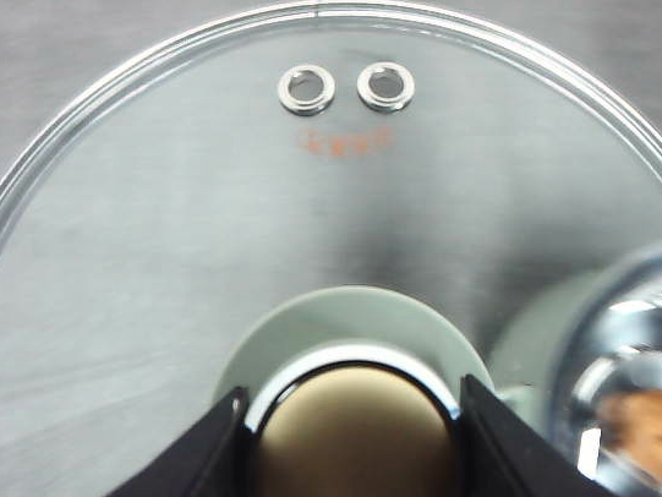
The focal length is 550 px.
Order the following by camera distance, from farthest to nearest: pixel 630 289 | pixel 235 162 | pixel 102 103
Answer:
pixel 235 162, pixel 630 289, pixel 102 103

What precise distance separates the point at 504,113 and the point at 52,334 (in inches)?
16.04

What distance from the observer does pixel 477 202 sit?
1.497 feet

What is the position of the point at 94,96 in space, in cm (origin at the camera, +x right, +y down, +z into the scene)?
(-7.1, -4.6, 17.5)

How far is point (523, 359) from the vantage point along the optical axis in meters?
0.342

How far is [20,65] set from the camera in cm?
50.2

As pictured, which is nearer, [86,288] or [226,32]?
[226,32]

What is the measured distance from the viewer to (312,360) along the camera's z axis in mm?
99

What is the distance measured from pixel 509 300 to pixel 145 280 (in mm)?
289

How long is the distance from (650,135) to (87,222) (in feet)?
1.355

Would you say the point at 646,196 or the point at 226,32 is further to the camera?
the point at 646,196

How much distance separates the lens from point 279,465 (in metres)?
0.093

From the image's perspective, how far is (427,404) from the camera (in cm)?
9.4

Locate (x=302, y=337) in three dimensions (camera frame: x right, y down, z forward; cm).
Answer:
(-0.6, 1.8, 11.2)

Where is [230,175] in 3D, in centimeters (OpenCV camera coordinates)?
(-8.3, -6.0, 47.0)

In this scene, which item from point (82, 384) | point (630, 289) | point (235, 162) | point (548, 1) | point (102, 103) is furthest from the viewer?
point (548, 1)

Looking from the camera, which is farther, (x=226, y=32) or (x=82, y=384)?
(x=82, y=384)

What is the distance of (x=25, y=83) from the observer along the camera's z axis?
0.497m

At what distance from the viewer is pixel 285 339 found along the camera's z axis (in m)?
0.114

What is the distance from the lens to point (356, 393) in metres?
0.095

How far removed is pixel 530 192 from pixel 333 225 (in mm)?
166

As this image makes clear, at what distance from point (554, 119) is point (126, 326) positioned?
391 millimetres

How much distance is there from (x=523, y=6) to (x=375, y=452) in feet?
1.676
